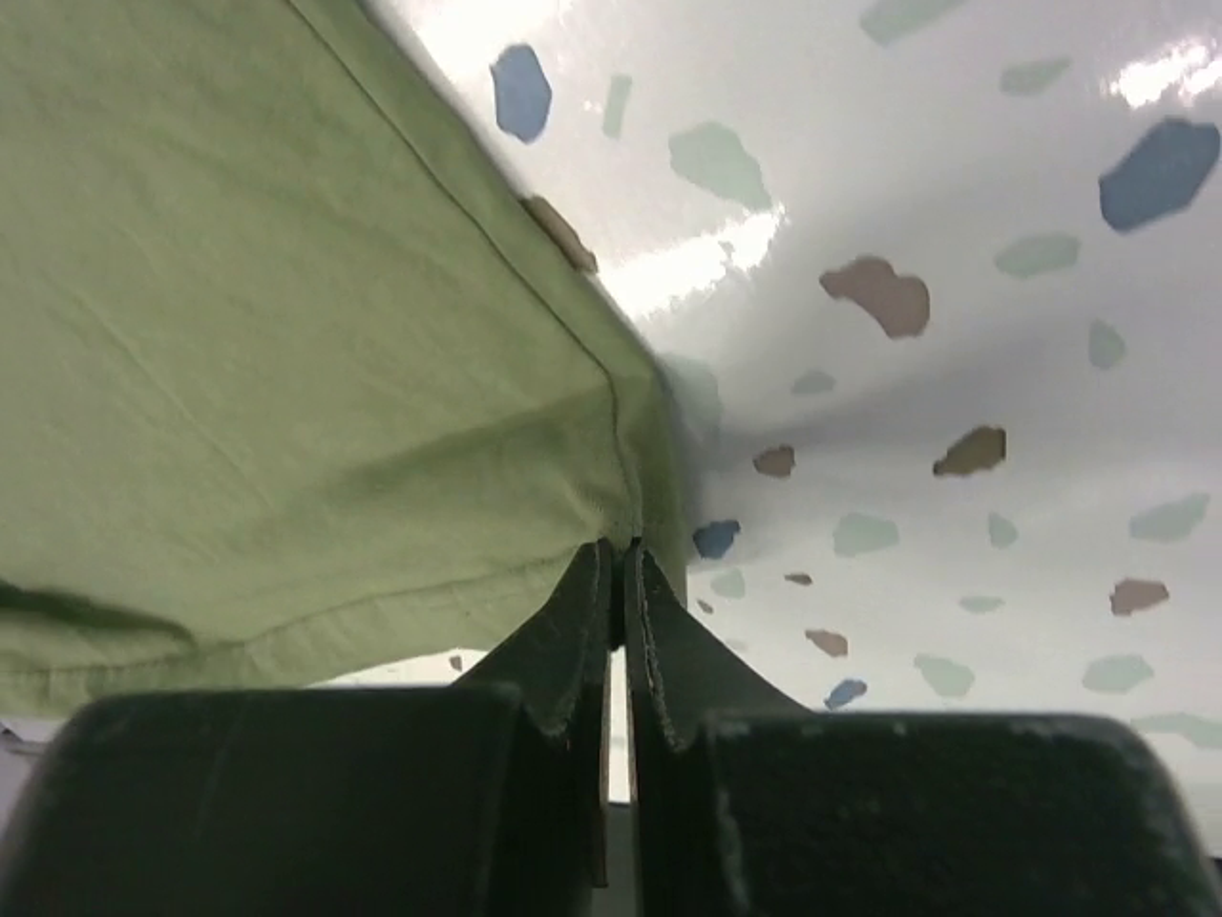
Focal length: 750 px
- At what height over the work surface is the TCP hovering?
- 0.031 m
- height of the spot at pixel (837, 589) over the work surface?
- 0.000 m
